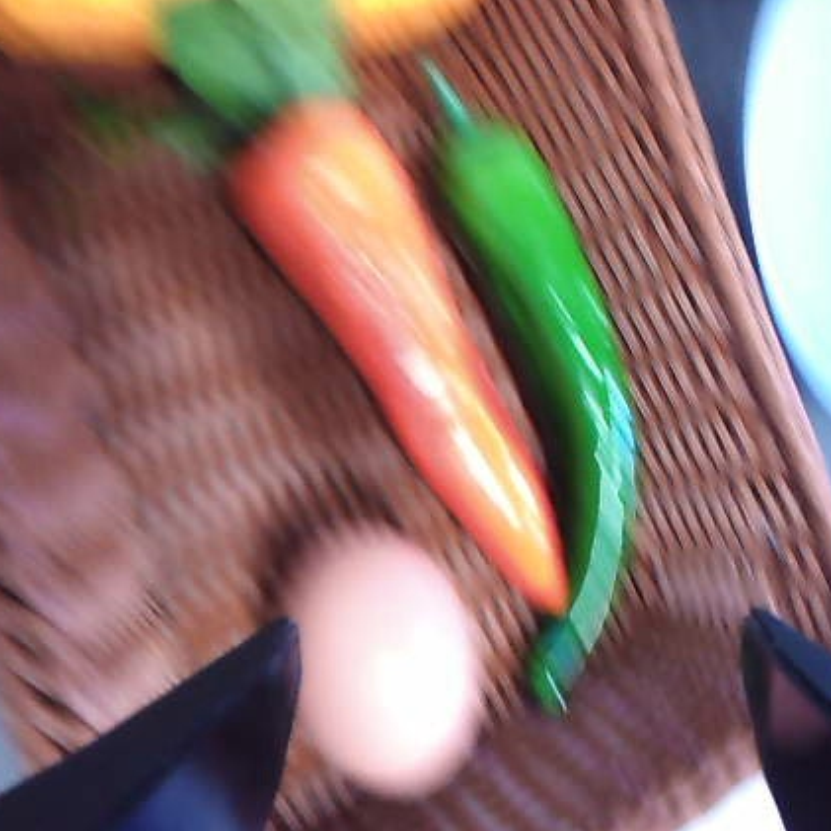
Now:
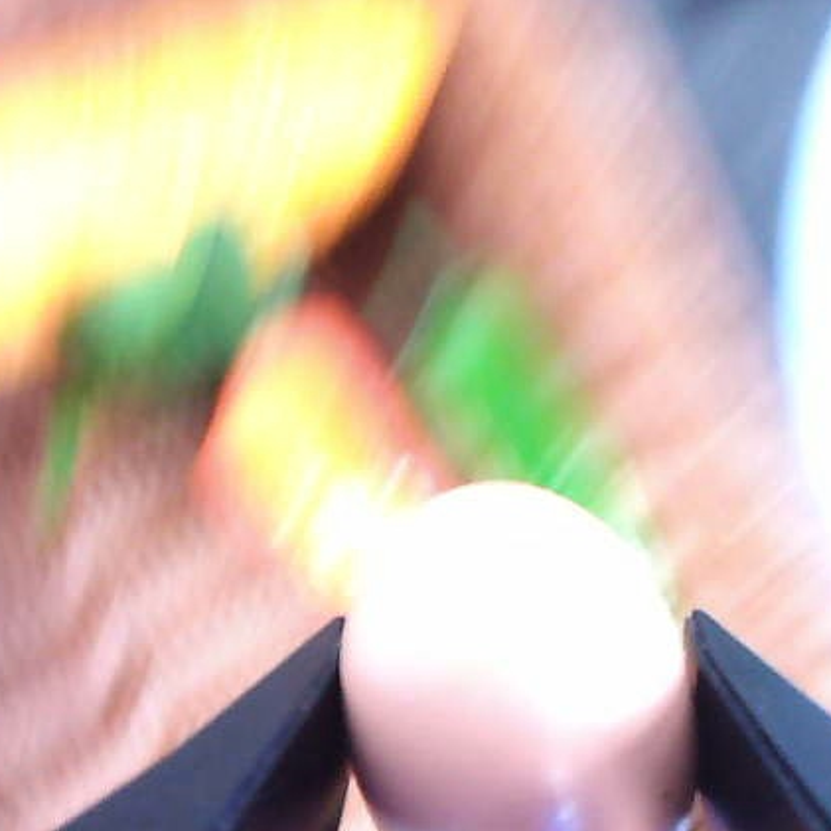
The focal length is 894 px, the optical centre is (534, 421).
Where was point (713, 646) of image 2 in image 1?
on the gripper
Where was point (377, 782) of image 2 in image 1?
moved
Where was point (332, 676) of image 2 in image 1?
on the gripper
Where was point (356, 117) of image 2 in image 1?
out of view
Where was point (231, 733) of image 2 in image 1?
on the gripper
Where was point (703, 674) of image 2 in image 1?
on the gripper
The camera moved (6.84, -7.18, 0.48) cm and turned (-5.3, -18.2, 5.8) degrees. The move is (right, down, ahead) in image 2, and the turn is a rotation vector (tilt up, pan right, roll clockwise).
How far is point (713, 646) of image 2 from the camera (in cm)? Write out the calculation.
Same point in image 1: it moves with the camera, so can't triangulate
Estimated depth: about 11.3 cm
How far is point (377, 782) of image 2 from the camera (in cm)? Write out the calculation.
Same point in image 1: it moved, so can't triangulate
Estimated depth: about 10.9 cm
